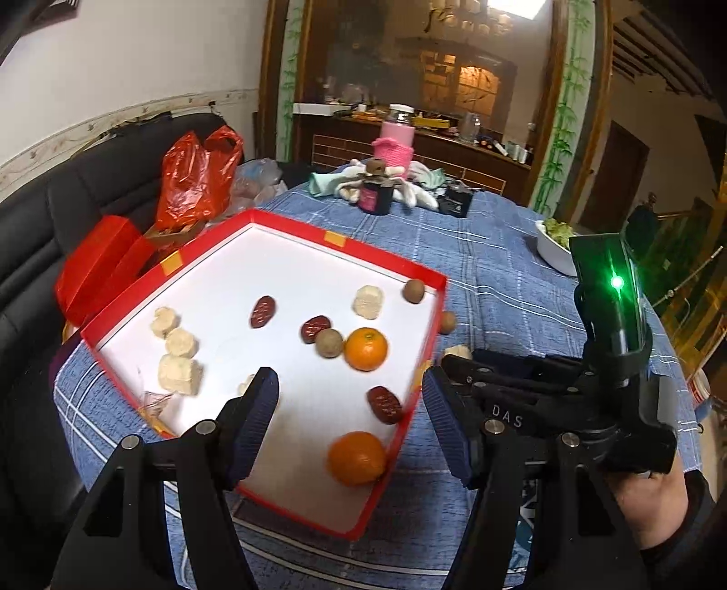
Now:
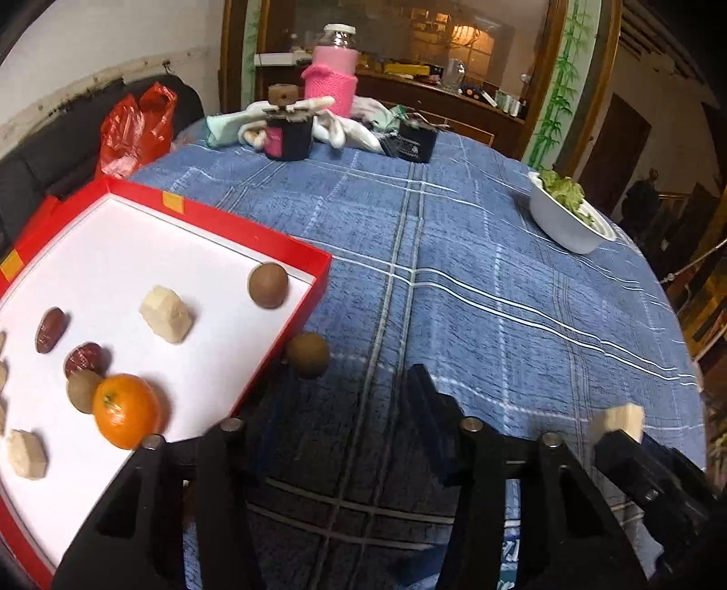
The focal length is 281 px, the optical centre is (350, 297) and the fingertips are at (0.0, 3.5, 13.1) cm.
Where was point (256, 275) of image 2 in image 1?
[409, 285]
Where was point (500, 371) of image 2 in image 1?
[527, 335]
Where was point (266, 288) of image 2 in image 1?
[417, 292]
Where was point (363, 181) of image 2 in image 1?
[431, 232]
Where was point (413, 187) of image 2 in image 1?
[462, 236]
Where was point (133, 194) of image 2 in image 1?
[288, 228]
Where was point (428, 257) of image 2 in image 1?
[481, 279]
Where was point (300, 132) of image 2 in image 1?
[386, 194]
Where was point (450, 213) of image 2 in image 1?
[488, 253]
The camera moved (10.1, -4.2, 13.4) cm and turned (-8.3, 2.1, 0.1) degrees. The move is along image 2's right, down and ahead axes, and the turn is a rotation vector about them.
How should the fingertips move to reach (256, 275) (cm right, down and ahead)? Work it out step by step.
In image 1: (409, 285)
Lens distortion: small
Without the rotation = (409, 285) rotated by (8.3, -2.1, -0.1) degrees = (399, 244)
Disparity in x = 399 − 256 = 143 px
Pixels from centre = 399 − 350 = 49 px
Depth = (focal length × move right − pixels from centre × move ahead) / disparity = (281 × 10.1 − 49 × 13.4) / 143 = (2838.1 − 656.6) / 143 = 2181.5 / 143 = 15.3 cm
Right of the camera ≈ -5.3 cm
Down from the camera ≈ -1.2 cm
Offset = (right, down, depth) − fingertips = (-5.3, -1.2, 15.3) − (0.0, 3.5, 13.1) = (-5.3, -4.7, 2.2) cm
If I closed now, would that point be between the fingertips? no
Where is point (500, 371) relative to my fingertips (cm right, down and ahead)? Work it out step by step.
In image 1: (527, 335)
Lens distortion: large, but it mostly cancels out here
Without the rotation = (527, 335) rotated by (8.3, -2.1, -0.1) degrees = (511, 293)
Disparity in y = 293 − 371 = -78 px
Pixels from centre = 293 − 297 = -4 px
Depth = (focal length × move down − pixels from centre × move ahead) / disparity = (281 × (-4.2) − (-4) × 13.4) / (-78) = (-1180.2 − (-53.6)) / (-78) = -1126.6 / (-78) = 14.4 cm
Right of the camera ≈ 8.8 cm
Down from the camera ≈ 4.4 cm
Offset = (right, down, depth) − fingertips = (8.8, 4.4, 14.4) − (0.0, 3.5, 13.1) = (8.8, 0.9, 1.3) cm
If I closed now, would that point be between the fingertips? no
